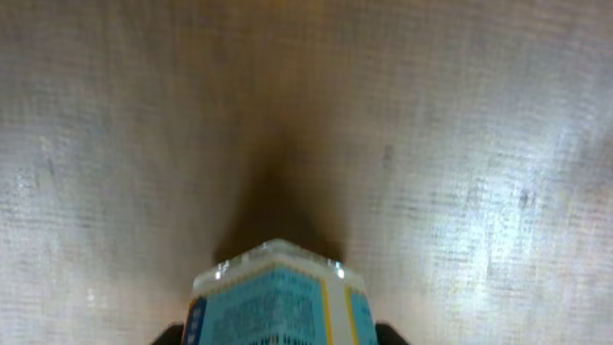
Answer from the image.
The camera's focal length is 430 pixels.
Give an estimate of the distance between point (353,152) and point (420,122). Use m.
about 0.014 m

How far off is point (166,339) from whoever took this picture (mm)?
about 81 mm

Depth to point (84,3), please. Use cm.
about 6.9 cm

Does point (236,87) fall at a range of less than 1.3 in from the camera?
no

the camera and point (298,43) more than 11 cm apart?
no

